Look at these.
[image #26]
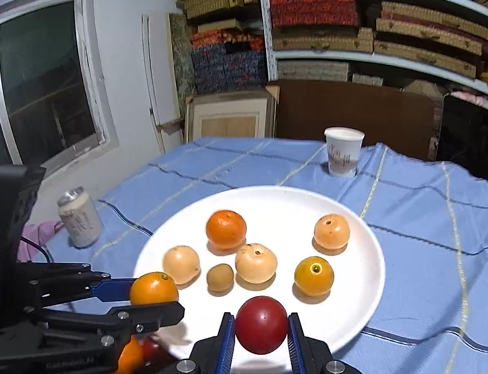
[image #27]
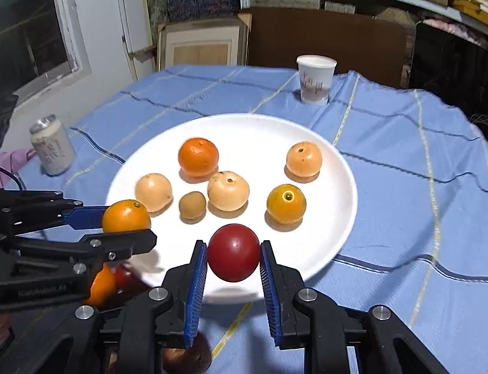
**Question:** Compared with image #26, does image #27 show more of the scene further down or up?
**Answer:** down

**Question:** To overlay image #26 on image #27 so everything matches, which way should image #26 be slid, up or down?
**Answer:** up

